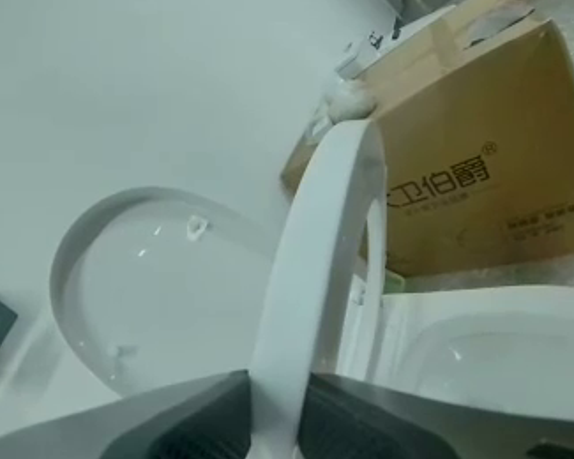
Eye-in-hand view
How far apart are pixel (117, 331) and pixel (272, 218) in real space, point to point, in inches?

23.0 in

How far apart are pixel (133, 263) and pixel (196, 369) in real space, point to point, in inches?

8.2 in

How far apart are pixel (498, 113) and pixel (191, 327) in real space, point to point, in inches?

28.4 in

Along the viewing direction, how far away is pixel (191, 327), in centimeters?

41.1 cm

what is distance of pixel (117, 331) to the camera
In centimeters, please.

35.1 cm

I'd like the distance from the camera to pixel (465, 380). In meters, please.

0.476 m

